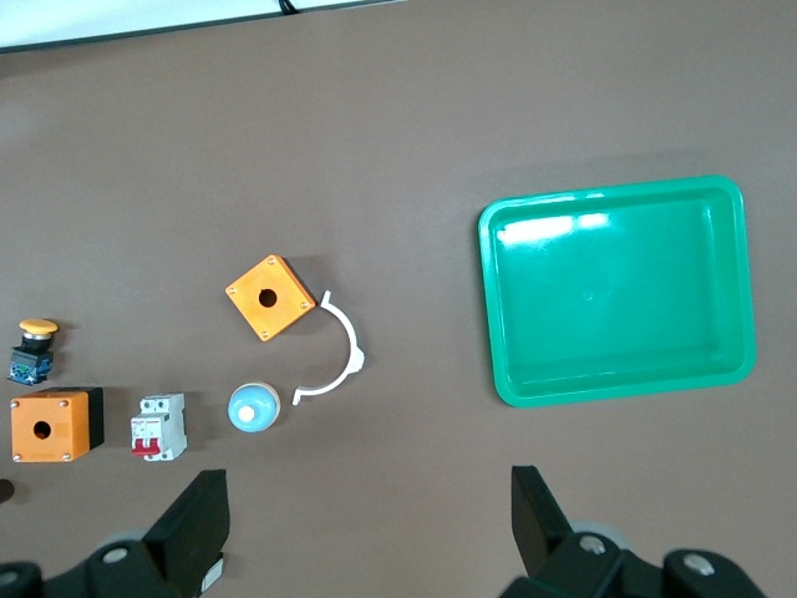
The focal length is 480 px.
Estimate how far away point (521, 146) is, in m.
0.620
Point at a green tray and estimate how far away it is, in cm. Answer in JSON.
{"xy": [618, 285], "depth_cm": 62.7}
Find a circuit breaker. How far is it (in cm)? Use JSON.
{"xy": [158, 426], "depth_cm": 57.0}
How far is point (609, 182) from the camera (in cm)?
62.2
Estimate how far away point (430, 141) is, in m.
0.620
